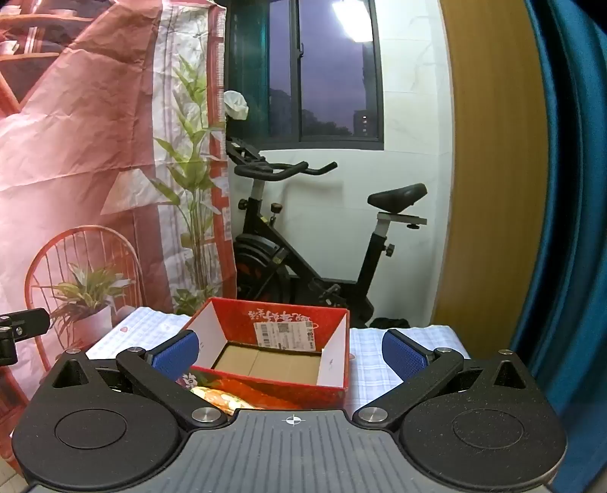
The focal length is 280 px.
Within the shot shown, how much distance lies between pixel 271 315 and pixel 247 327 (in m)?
0.067

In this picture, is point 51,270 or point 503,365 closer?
point 503,365

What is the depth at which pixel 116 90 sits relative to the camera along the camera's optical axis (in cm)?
59.8

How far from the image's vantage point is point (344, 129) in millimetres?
1395

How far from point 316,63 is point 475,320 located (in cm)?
153.2

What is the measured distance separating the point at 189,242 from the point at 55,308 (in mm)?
573

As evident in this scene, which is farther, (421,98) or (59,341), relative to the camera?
(421,98)

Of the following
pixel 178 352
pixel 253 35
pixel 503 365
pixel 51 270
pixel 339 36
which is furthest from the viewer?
pixel 253 35

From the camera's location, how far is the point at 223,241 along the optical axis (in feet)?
3.988

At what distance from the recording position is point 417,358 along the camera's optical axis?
0.093m

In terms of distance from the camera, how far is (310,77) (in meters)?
1.380

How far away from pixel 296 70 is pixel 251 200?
0.882 m

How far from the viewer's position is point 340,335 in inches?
20.71

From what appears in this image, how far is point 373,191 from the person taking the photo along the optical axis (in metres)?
1.335

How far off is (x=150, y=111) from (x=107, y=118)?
0.563 ft

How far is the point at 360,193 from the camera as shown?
1361mm

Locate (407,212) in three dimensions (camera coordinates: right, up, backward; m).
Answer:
(0.574, 0.258, -1.280)

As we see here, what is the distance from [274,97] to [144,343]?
5.120ft

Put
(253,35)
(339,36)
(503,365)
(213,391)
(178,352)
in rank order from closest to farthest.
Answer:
1. (503,365)
2. (178,352)
3. (213,391)
4. (339,36)
5. (253,35)

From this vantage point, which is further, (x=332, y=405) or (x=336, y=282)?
(x=336, y=282)

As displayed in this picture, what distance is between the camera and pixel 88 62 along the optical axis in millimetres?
471

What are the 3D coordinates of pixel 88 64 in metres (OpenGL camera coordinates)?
(-0.555, 0.553, -0.475)

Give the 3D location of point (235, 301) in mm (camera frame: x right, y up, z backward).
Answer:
(-119, -79, -610)
